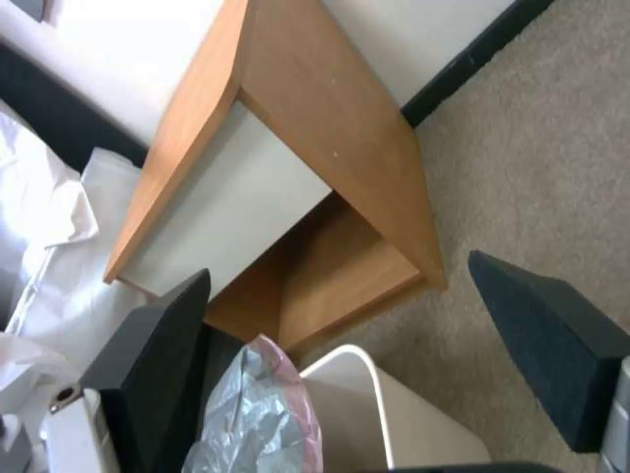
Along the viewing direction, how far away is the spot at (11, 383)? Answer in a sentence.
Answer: The estimated depth of the spot at (11, 383) from the camera is 0.376 meters.
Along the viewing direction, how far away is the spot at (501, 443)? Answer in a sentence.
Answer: The estimated depth of the spot at (501, 443) from the camera is 0.452 meters.
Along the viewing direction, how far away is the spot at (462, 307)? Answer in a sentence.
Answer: The estimated depth of the spot at (462, 307) from the camera is 0.540 meters.
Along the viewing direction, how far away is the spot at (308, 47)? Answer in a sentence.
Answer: The estimated depth of the spot at (308, 47) from the camera is 0.480 meters.
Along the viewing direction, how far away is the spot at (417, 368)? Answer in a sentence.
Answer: The estimated depth of the spot at (417, 368) from the camera is 0.568 meters.
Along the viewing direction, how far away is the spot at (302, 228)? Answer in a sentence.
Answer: The estimated depth of the spot at (302, 228) from the camera is 0.830 meters.
